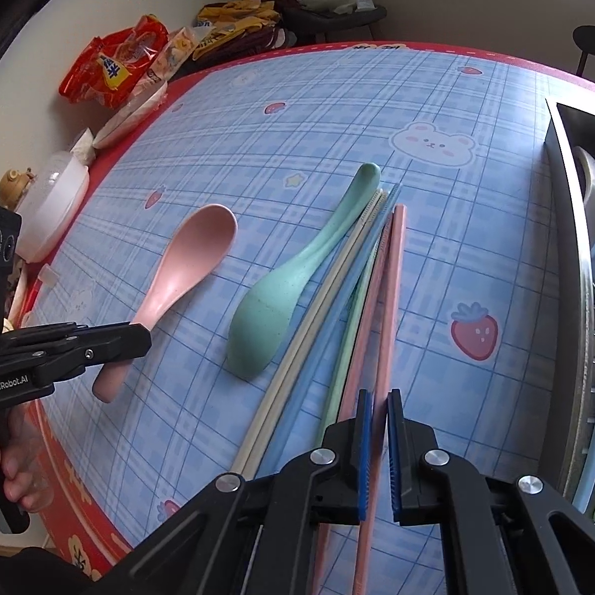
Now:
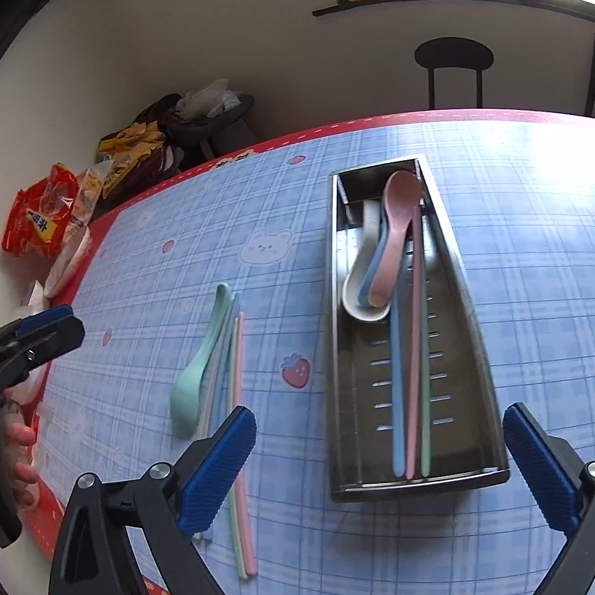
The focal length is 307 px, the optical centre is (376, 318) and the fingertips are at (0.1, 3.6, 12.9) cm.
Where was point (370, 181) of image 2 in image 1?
[577, 131]
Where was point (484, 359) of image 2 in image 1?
out of view
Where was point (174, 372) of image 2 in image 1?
[249, 268]
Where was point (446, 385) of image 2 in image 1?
out of view
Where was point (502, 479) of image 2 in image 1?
out of view
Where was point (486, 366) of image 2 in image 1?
out of view
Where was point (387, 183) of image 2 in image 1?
out of view
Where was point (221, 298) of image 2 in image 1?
[365, 180]
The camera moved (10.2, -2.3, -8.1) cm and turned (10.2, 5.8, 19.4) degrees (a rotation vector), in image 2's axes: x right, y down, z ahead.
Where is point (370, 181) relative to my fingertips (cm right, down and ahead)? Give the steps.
In image 1: (577, 131)
Lens distortion: too large to triangulate
Estimated depth ≈ 29.1 cm
Right of the camera ≈ -0.7 cm
Down from the camera ≈ -14.0 cm
From the fingertips = (right, down, depth) − fingertips = (-0.7, -14.0, 29.1) − (0.1, 3.6, 12.9) = (-0.8, -17.6, 16.2) cm
Between the fingers? no
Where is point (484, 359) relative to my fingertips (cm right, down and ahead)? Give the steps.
In image 1: out of view, so can't triangulate
Estimated depth ≈ 16.8 cm
Right of the camera ≈ 6.2 cm
Down from the camera ≈ 2.3 cm
From the fingertips = (right, down, depth) − fingertips = (6.2, 2.3, 16.8) − (0.1, 3.6, 12.9) = (6.1, -1.3, 3.9) cm
Between the fingers? no
